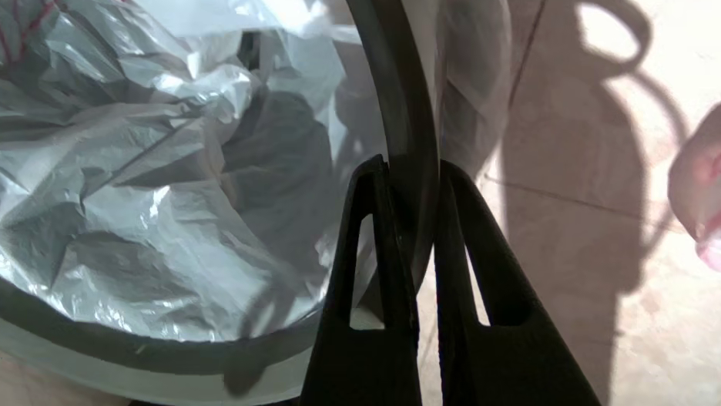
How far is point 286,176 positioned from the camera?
0.686ft

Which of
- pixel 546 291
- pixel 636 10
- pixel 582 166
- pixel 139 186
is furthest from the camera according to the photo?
pixel 546 291

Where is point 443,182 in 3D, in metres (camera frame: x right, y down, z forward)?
(0.020, -0.005, 0.121)

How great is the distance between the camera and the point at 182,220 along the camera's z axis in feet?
0.645

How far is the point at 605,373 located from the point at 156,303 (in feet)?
1.599

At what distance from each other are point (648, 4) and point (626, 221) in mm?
181

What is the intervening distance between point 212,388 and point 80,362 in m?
0.058

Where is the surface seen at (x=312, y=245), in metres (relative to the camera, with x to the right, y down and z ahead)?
(-0.018, 0.016, 0.189)

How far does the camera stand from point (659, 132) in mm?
376

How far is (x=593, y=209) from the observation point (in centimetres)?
42.4

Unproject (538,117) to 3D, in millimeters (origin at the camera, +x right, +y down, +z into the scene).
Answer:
(144, -69, 395)

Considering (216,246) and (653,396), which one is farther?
(653,396)

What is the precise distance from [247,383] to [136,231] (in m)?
0.077

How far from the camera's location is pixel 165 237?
0.198 meters

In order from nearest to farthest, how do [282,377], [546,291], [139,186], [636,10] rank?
[282,377], [139,186], [636,10], [546,291]

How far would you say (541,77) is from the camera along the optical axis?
377 millimetres

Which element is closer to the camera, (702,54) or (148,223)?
(148,223)

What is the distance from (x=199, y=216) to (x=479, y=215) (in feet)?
0.406

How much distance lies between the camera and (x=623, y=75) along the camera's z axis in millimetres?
361

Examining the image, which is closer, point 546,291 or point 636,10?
point 636,10

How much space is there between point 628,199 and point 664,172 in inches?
1.37

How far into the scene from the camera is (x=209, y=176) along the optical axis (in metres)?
0.207

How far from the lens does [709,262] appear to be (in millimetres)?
402
